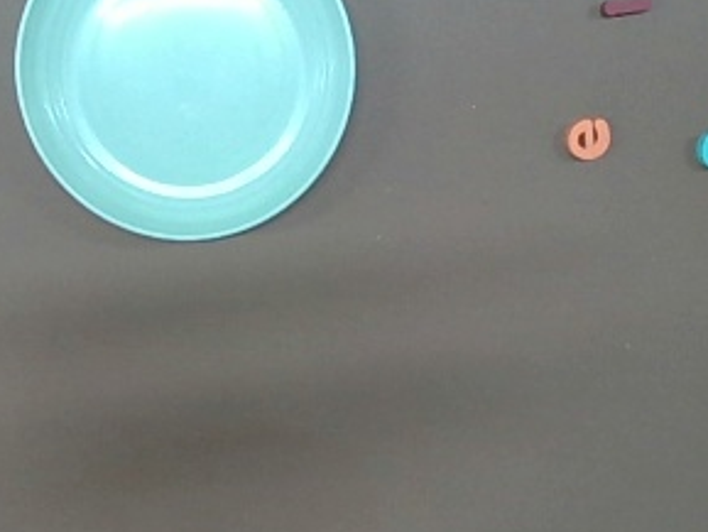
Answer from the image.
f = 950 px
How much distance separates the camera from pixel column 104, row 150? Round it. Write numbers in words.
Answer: fifty-six centimetres
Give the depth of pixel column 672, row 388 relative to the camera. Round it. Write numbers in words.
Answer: sixty-five centimetres
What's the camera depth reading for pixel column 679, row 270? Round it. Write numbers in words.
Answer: sixty-three centimetres
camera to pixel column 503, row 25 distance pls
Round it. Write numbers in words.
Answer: fifty-nine centimetres
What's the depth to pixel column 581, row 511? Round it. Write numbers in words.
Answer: sixty-six centimetres
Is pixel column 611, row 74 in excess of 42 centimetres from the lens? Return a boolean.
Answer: true
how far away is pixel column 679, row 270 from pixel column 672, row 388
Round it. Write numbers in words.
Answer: eight centimetres
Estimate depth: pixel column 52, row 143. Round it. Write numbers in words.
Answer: fifty-five centimetres
